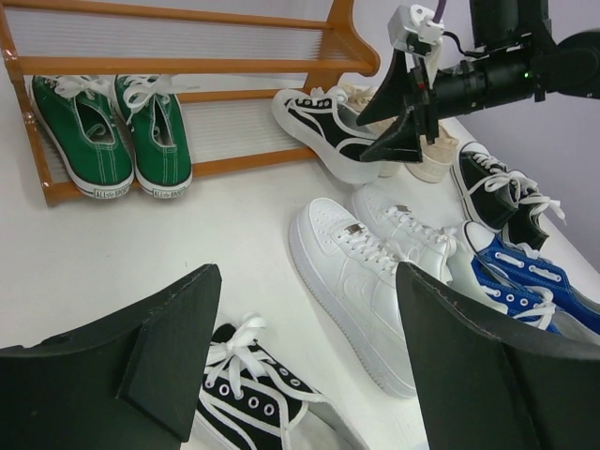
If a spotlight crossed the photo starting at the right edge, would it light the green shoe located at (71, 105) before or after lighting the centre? after
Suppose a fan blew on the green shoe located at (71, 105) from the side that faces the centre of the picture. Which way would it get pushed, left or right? left
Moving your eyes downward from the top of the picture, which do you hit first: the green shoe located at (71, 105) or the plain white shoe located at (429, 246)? the green shoe
